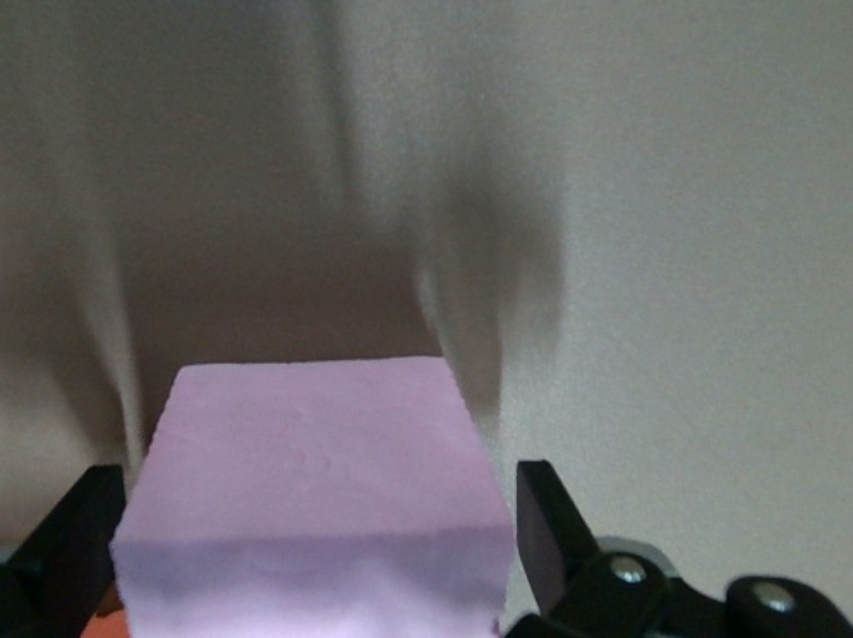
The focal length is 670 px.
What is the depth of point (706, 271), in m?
0.163
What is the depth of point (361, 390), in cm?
14.8
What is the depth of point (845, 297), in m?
0.168
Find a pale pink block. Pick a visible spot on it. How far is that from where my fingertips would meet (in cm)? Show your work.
Where the fingertips would meet: at (322, 470), depth ≈ 16.4 cm
Pale pink block: at (314, 499), depth ≈ 11.3 cm
Forward = object depth − fingertip depth = 11.3 − 16.4 = -5.1 cm
Right of the fingertips ≈ 0.2 cm
Down from the fingertips ≈ -1.3 cm
Total distance = √(forward² + right² + down²) = √((-5.1)² + 0.2² + (-1.3)²) = 5.3 cm
